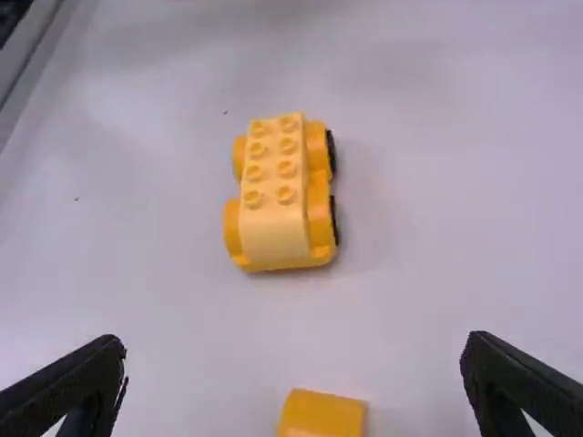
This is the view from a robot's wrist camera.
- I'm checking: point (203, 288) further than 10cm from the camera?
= Yes.
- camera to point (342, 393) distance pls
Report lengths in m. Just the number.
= 0.159
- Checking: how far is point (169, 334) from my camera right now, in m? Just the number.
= 0.193
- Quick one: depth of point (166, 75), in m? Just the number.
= 0.329
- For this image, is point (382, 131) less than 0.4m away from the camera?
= Yes.
